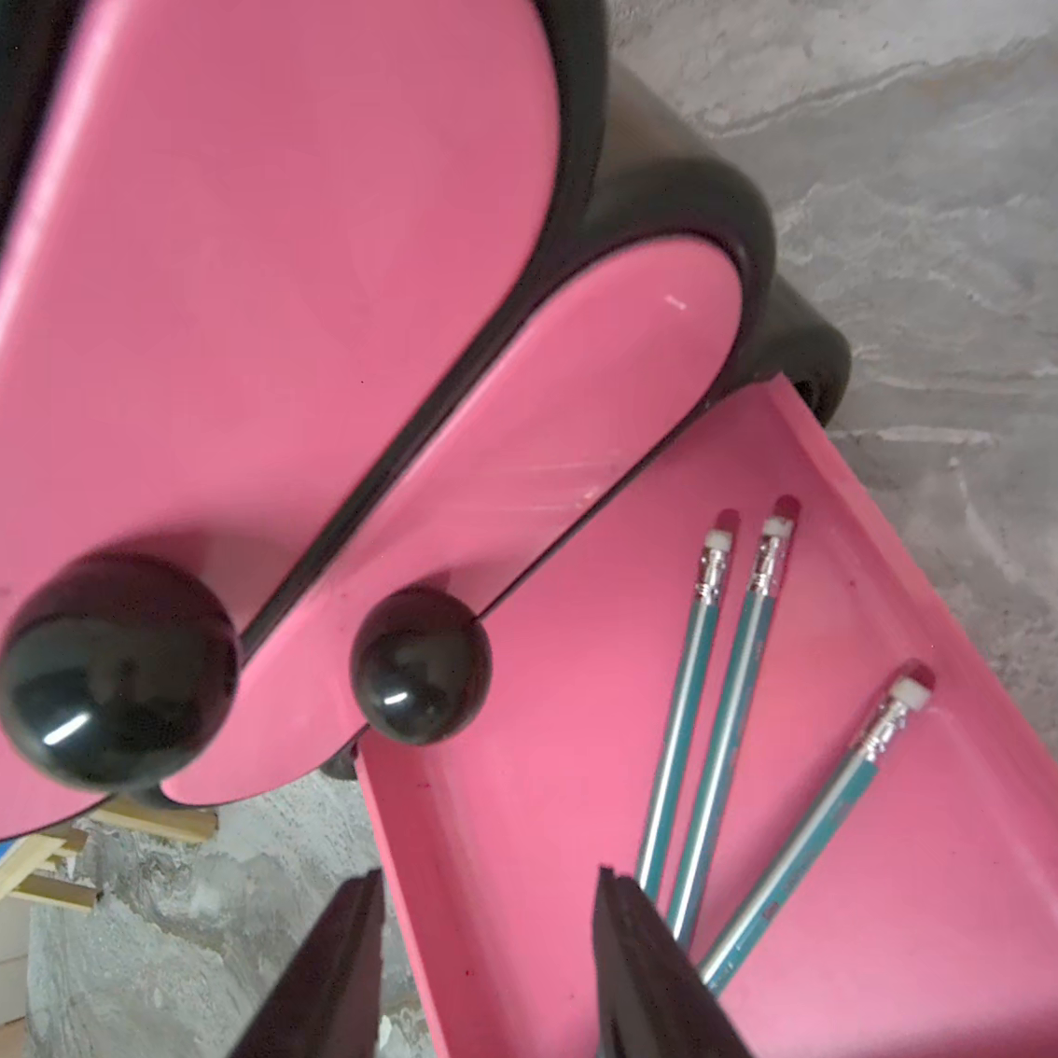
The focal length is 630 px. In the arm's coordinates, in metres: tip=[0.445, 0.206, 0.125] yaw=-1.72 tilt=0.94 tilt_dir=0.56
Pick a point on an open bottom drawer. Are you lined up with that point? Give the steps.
Open bottom drawer: pixel (940, 920)
Going straight down, the gripper lands at: (749, 815)
Offset right in the picture ≈ 0.041 m
Offset up in the picture ≈ -0.016 m
Picture right, in the arm's axes = (cos(yaw), sin(yaw)) = (cos(-1.72), sin(-1.72)) = (-0.149, -0.989)
Picture up, in the arm's axes = (-sin(yaw), cos(yaw)) = (0.989, -0.149)
Move = offset right · picture right + offset up · picture up = 0.041 · (-0.149, -0.989) + (-0.016) · (0.989, -0.149) = (-0.022, -0.038) m
Target = tip + move = (0.445, 0.206) + (-0.022, -0.038) = (0.423, 0.168) m
Distance to move = √((-0.022)² + (-0.038)²) = 0.044 m
Lined up (within 0.02 m)? 0.044 ≥ 0.02, so no
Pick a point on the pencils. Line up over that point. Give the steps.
Pencils: pixel (729, 728)
Going straight down, the gripper lands at: (749, 815)
Offset right in the picture ≈ -0.002 m
Offset up in the picture ≈ 0.022 m
Picture right, in the arm's axes = (cos(yaw), sin(yaw)) = (cos(-1.72), sin(-1.72)) = (-0.149, -0.989)
Picture up, in the arm's axes = (-sin(yaw), cos(yaw)) = (0.989, -0.149)
Move = offset right · picture right + offset up · picture up = -0.002 · (-0.149, -0.989) + 0.022 · (0.989, -0.149) = (0.022, -0.001) m
Target = tip + move = (0.445, 0.206) + (0.022, -0.001) = (0.467, 0.205) m
Distance to move = √(0.022² + (-0.001)²) = 0.022 m
Lined up before moving (within 0.02 m)? 0.022 ≥ 0.02, so no
